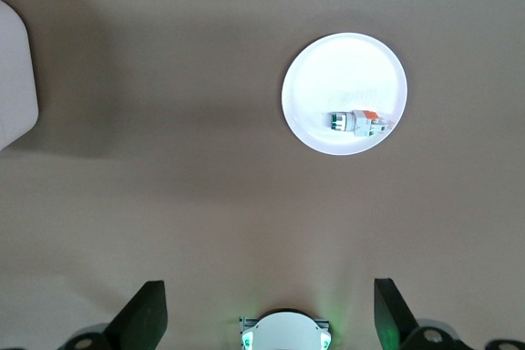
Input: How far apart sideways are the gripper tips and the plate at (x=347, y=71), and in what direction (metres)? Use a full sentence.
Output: Lining my fingers up with the plate at (x=347, y=71) takes a sideways move of 0.093 metres to the right.
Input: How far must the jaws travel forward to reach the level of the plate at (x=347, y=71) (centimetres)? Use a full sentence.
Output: The plate at (x=347, y=71) lies ahead of the gripper tips, along the gripper axis, by 36.8 centimetres.
